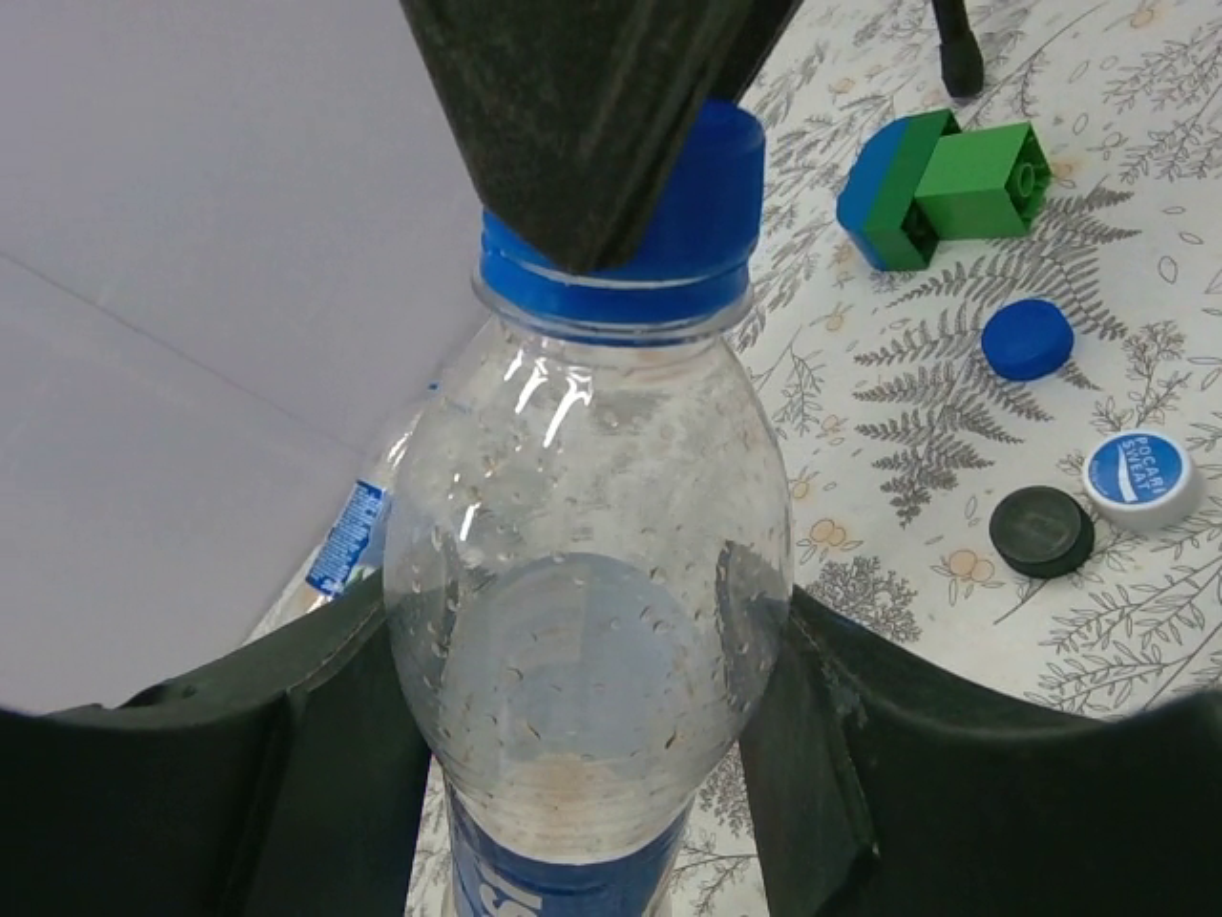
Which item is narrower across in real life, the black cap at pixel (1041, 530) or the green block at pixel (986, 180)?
the black cap
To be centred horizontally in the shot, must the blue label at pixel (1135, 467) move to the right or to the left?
left
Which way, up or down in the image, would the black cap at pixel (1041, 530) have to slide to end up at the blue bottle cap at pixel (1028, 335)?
up
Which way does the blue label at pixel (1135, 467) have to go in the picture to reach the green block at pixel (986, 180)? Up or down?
up
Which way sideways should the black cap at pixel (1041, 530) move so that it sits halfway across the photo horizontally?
left
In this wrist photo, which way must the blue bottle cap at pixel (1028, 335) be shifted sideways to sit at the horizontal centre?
left
